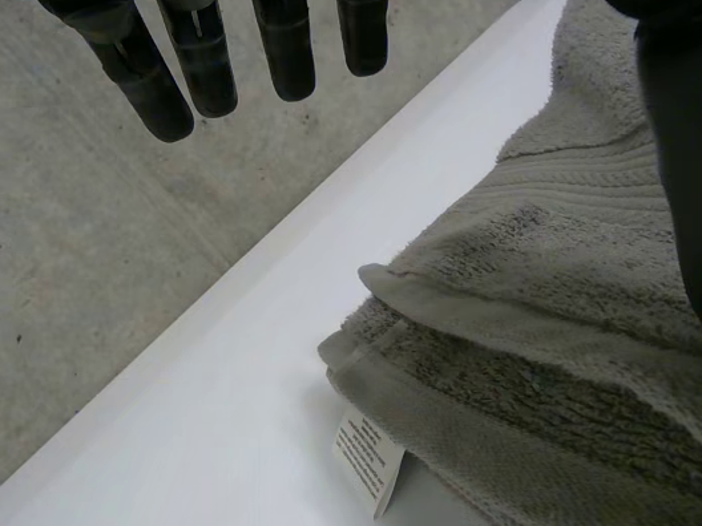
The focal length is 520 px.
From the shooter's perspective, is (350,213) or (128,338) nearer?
(350,213)

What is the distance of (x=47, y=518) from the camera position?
1.217 feet

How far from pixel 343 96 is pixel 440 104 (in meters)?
0.175

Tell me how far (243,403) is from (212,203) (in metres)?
0.393

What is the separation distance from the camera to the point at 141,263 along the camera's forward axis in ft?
2.009

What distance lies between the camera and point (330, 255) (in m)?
0.413

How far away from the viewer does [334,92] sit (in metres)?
0.715

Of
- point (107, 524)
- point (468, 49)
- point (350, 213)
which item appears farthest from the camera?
point (468, 49)

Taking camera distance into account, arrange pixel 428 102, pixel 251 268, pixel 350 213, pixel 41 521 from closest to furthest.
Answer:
pixel 41 521
pixel 350 213
pixel 251 268
pixel 428 102

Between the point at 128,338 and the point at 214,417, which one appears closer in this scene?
the point at 214,417

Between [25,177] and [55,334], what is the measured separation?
0.556 ft

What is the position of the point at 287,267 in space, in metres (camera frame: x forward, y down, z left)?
(0.466, 0.004, 0.056)

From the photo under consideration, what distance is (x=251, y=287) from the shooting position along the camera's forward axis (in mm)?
498

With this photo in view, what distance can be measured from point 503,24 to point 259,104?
1.244 feet

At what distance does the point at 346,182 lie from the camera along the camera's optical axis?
0.588 meters

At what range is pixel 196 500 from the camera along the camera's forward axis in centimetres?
25.1

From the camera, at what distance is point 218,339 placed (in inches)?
17.03

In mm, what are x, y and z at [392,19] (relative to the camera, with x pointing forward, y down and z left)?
(752, -355, -61)

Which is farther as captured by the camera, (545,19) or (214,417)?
(545,19)

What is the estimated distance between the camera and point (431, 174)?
1.335 feet

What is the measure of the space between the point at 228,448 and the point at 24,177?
44.2cm

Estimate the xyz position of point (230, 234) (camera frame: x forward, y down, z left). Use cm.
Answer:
(65.7, -3.6, 14.9)

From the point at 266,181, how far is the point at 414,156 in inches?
9.98
